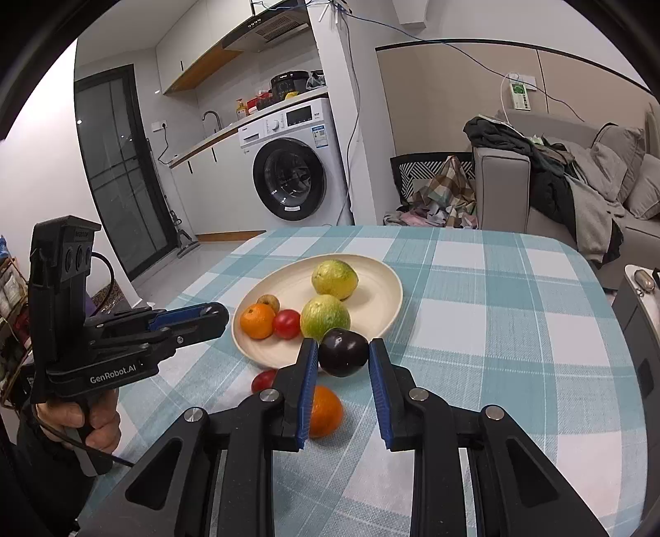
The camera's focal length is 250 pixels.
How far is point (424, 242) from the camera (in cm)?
39.1
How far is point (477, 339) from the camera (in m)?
0.216
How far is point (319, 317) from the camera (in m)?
0.221
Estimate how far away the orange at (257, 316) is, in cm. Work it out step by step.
Actual span ≈ 3.9 cm
Edge pixels: (254, 339), (259, 303)
Span in the image = √((259 - 254)² + (339 - 303)²) = 36 px
Distance from the camera = focal length · actual span / span in the image = 250 · 3.9 / 36 = 27.1 cm
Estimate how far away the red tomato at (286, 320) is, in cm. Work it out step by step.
Actual span ≈ 3.1 cm
Edge pixels: (286, 309), (286, 339)
Span in the image = 339 - 309 = 30 px
Distance from the camera = focal length · actual span / span in the image = 250 · 3.1 / 30 = 25.8 cm
